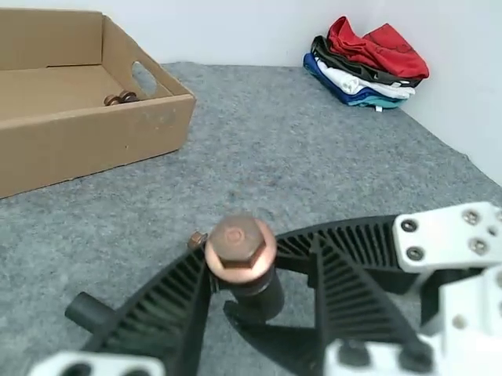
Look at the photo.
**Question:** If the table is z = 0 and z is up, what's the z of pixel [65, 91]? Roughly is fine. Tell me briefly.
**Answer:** Its height is 0.00 m.

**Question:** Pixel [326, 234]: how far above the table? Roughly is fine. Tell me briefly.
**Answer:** Its height is 0.15 m.

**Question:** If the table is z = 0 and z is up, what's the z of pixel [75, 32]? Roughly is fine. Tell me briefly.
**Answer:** Its height is 0.04 m.

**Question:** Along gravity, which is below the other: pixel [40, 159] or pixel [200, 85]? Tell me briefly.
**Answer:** It's pixel [200, 85].

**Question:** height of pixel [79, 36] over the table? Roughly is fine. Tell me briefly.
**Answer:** It's 0.04 m up.

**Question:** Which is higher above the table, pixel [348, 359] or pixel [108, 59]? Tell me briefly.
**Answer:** It's pixel [348, 359].

